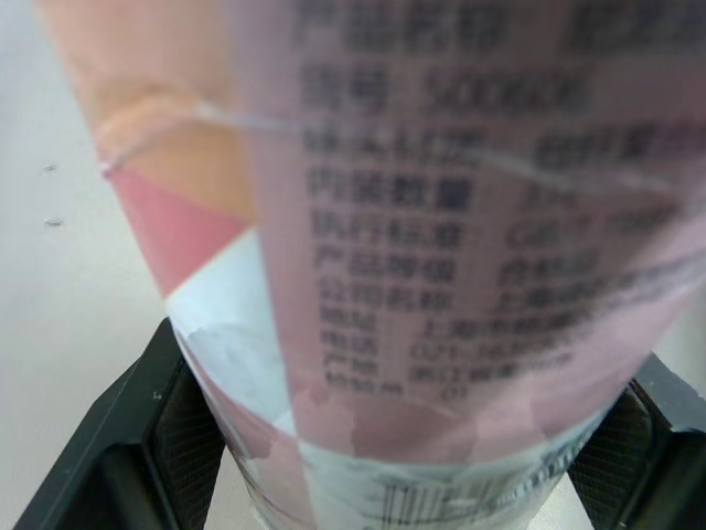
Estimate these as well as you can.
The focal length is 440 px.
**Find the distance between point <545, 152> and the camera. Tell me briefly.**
3.7 centimetres or so.

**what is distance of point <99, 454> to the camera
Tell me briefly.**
5.6 centimetres.

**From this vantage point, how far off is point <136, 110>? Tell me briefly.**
About 4.5 centimetres from the camera.

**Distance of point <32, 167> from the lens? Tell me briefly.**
It's 12.6 centimetres away.

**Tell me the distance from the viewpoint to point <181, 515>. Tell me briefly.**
6.5 centimetres.

